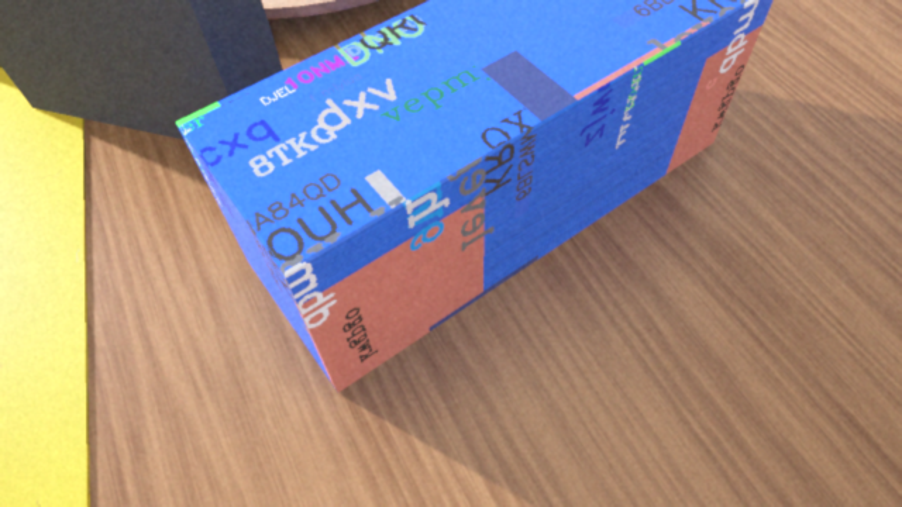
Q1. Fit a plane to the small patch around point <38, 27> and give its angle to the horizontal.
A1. Around 90 deg.

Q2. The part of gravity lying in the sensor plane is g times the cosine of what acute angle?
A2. Around 56 deg.

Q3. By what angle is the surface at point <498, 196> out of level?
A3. Around 90 deg.

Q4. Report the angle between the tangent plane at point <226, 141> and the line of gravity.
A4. Around 90 deg.

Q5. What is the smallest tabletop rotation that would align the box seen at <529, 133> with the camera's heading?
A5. Around 57 deg.

